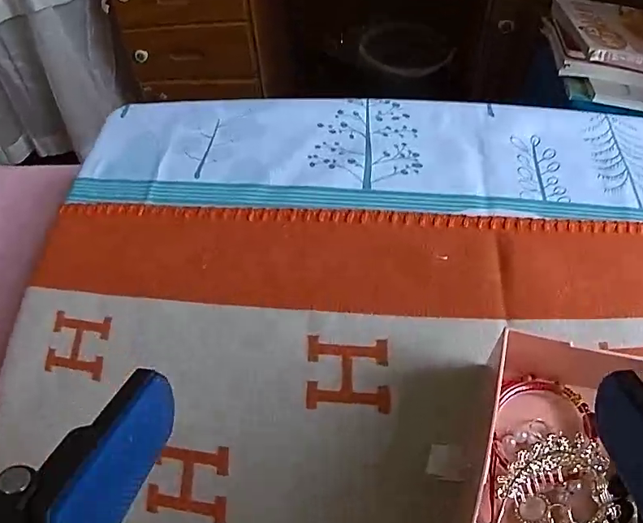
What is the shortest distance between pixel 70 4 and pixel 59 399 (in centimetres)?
104.5

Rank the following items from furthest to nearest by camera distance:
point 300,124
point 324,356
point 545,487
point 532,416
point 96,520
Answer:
point 300,124 → point 324,356 → point 532,416 → point 545,487 → point 96,520

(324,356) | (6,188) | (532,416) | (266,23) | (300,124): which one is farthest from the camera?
(266,23)

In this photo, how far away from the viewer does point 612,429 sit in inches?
3.65

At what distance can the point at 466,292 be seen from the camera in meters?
0.29

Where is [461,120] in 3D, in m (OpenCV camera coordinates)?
(0.112, -0.113, 0.379)

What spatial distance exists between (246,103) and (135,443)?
359mm

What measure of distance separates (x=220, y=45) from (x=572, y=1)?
0.75 m

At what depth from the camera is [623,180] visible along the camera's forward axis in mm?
333

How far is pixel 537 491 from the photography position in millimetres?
207

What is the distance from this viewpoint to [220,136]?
388 millimetres

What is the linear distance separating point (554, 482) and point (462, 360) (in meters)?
0.09

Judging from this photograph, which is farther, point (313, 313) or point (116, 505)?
point (313, 313)

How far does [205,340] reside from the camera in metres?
0.29

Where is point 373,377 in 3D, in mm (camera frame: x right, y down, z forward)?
(28, 64, 269)

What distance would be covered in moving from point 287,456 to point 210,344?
0.08 metres

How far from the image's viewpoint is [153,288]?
0.31 meters

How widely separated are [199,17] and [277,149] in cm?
78.6

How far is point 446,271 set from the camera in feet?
0.99

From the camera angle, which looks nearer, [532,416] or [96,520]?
[96,520]

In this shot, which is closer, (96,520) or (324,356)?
(96,520)

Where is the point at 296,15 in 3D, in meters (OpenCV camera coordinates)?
(-0.075, -0.622, 1.160)

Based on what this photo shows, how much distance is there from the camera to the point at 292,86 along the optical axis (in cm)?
126.3
